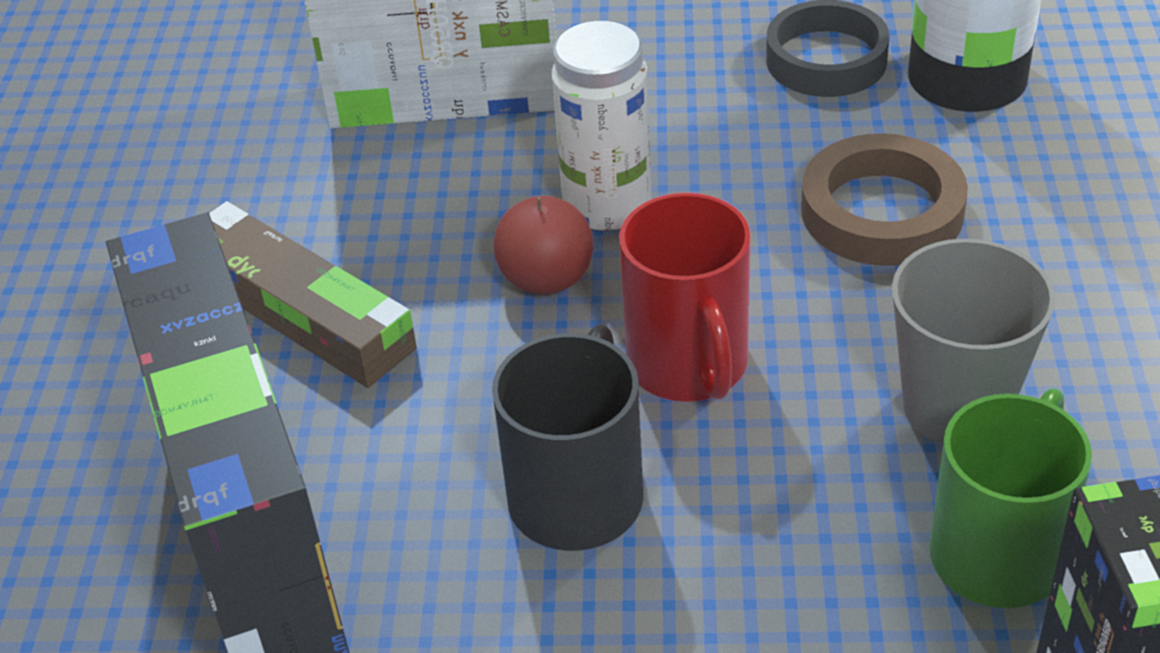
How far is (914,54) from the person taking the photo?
4.066 feet

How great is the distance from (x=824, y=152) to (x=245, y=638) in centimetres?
53.9

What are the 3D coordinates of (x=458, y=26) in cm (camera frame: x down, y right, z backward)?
(-21.3, -8.7, -120.5)

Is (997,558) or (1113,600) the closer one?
(1113,600)

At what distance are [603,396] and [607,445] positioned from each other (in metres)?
0.072

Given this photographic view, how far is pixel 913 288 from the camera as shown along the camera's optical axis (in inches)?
39.32

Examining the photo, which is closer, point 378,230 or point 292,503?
point 292,503

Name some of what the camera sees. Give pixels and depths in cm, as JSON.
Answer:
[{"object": "mug", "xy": [573, 470], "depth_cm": 92.0}]

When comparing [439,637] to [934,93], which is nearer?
[439,637]

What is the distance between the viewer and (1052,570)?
911 mm

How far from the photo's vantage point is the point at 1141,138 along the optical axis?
3.941 ft

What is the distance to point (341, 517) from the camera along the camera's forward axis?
997 mm

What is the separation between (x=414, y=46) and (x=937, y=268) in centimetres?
42.6

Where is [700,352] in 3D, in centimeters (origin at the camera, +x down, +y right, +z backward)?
(1.5, 7.3, -101.7)

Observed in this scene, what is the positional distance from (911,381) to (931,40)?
330 mm

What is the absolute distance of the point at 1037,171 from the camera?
1182 millimetres

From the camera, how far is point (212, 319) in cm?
88.5

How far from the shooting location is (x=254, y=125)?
1.271 meters
